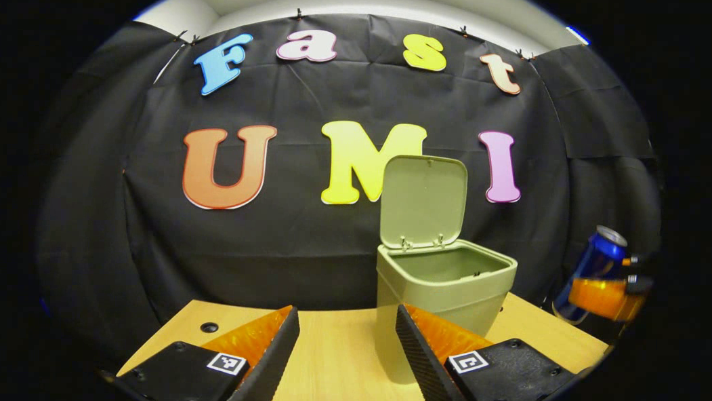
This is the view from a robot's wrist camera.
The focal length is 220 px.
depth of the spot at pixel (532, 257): 593 mm.
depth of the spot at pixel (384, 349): 294 mm.
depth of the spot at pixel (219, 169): 513 mm.
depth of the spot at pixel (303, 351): 338 mm.
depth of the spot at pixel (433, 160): 378 mm.
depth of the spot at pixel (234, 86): 534 mm.
